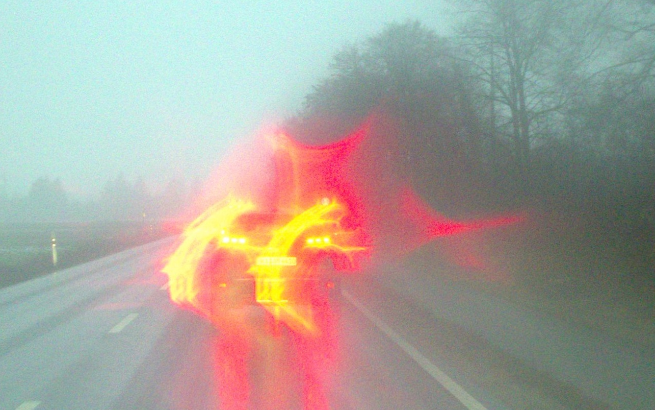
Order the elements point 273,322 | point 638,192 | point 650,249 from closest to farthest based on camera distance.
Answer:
point 273,322
point 650,249
point 638,192

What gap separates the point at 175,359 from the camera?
22.0 metres

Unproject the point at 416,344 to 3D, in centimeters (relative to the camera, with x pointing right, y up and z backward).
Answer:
(102, -157, -1989)

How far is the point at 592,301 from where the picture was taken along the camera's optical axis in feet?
105

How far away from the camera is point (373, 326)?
22168 mm

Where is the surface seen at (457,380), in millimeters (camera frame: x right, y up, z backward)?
(1193, -1591, -16027)

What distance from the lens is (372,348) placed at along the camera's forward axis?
2211cm

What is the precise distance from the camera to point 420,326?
73.2ft

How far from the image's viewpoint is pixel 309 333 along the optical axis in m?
22.2

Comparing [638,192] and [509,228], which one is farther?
[509,228]

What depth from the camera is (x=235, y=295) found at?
22.1 m

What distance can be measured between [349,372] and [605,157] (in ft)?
44.2

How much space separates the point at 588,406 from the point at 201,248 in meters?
8.80

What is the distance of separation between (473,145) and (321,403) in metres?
35.8

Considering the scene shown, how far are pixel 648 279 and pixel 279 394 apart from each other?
32.6 feet

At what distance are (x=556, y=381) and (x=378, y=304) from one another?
5246 mm

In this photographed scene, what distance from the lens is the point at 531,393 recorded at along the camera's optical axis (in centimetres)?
1559

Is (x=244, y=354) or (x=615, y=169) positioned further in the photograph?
(x=615, y=169)

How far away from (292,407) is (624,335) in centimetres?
605

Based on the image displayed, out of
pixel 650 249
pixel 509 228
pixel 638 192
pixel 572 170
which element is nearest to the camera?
pixel 650 249

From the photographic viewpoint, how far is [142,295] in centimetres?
2211

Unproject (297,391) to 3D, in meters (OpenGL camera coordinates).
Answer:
(-0.38, -2.35, -22.08)

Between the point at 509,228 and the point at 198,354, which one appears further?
the point at 509,228
